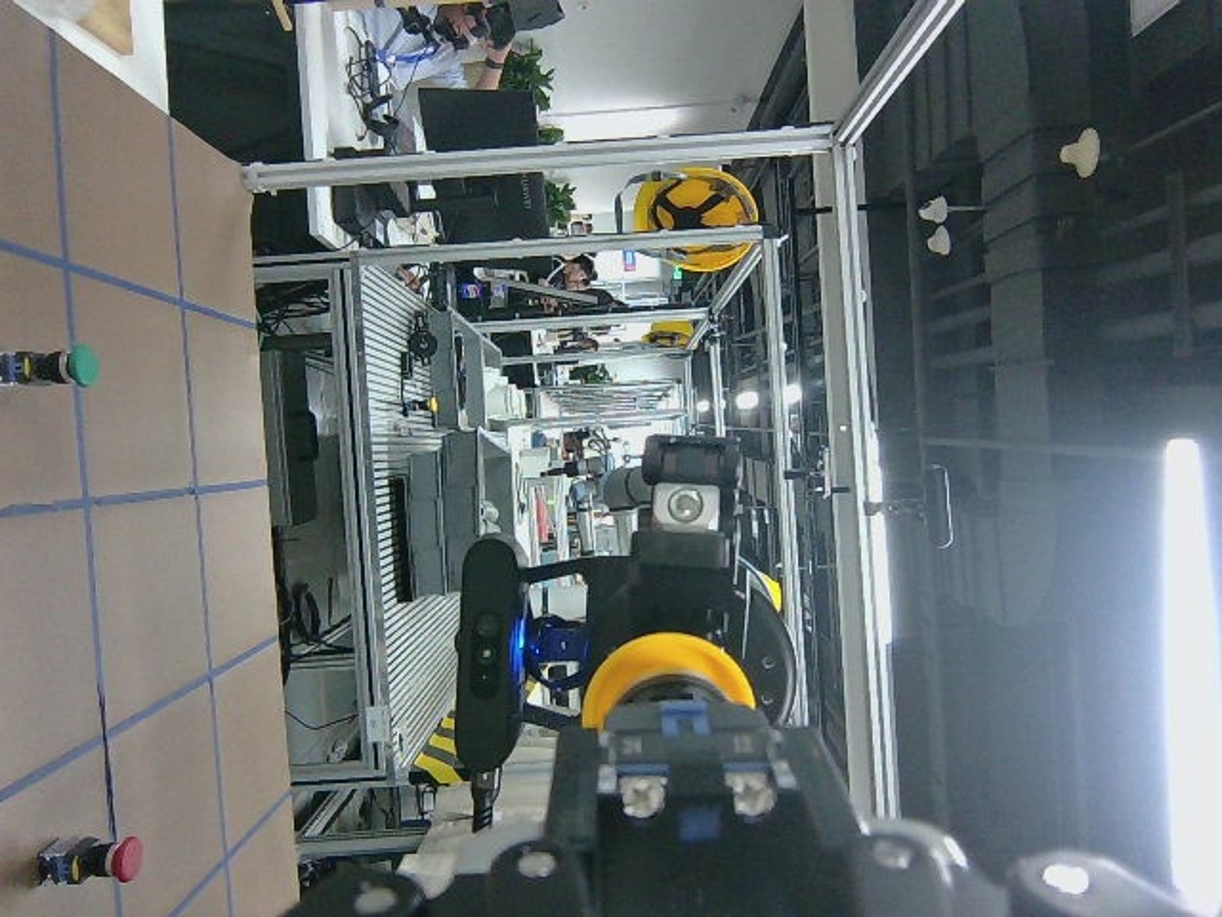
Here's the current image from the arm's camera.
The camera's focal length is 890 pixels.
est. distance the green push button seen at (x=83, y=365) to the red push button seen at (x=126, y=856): 0.444 metres
